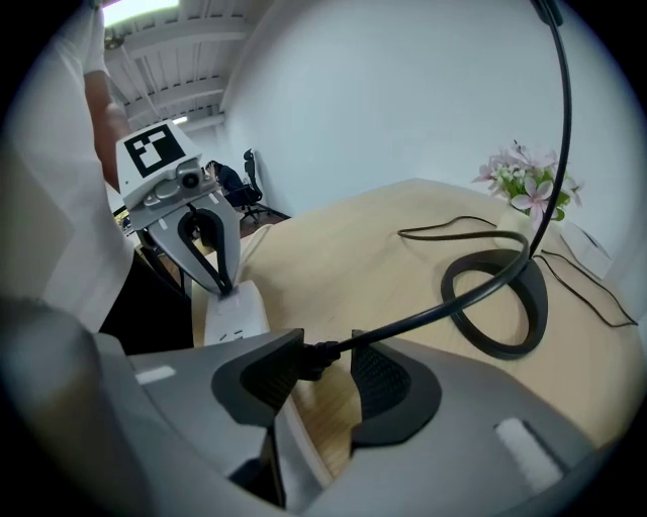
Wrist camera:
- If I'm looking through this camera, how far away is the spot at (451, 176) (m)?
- Depth: 0.543 meters.
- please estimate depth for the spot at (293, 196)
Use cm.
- I'd estimate 174.3 centimeters.
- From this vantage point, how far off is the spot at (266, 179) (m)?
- Somewhere near 2.126 meters.
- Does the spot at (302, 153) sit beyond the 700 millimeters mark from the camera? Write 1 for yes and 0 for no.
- 1
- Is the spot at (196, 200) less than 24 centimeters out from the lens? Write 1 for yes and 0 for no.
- 1
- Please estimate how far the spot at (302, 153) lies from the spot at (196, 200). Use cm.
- That's roughly 144.6 centimeters.
